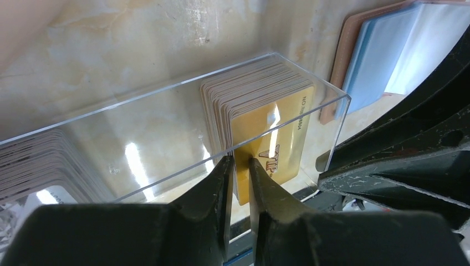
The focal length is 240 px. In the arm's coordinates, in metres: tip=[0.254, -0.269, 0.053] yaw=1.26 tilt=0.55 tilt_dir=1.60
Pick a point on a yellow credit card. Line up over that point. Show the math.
Yellow credit card: at (276, 149)
Going straight down, the gripper lands at: (221, 142)
Gap right in the picture ≈ 0.026 m
Gap up in the picture ≈ 0.003 m
Picture right, in the arm's axes = (cos(yaw), sin(yaw)) = (cos(1.26), sin(1.26)) = (0.306, 0.952)
Picture up, in the arm's axes = (-sin(yaw), cos(yaw)) = (-0.952, 0.306)
Move = gap right × picture right + gap up × picture up = 0.026 × (0.306, 0.952) + 0.003 × (-0.952, 0.306) = (0.005, 0.026) m
Target = tip + move = (0.254, -0.269) + (0.005, 0.026) = (0.259, -0.243) m
Length of the move = √(0.005² + 0.026²) = 0.026 m
Already lined up (within 0.02 m)? 0.026 ≥ 0.02, so no
